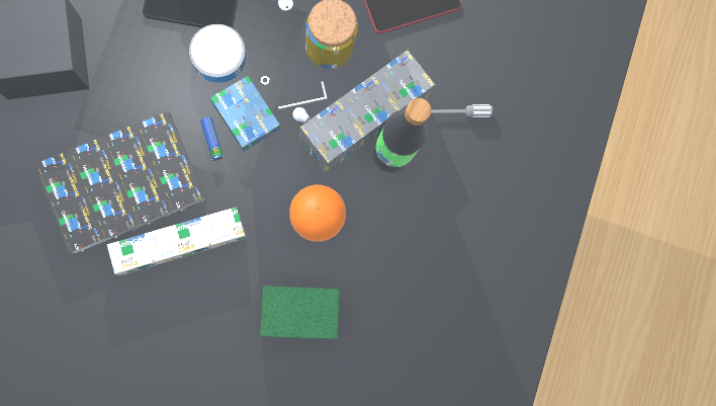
The box near (245,113) is how far from the screwdriver near (470,110)? No need to be exact. Reply in plain English. -> About 35 centimetres.
Range to the screwdriver near (470,110)? No need to be exact. Reply in plain English. -> About 108 centimetres.
The bottle near (401,136) — depth? No need to be exact. Reply in plain English. -> Somewhere near 91 centimetres.
Can you tell how far the box near (245,113) is from the camera? No need to be exact. Reply in plain English. -> About 104 centimetres.
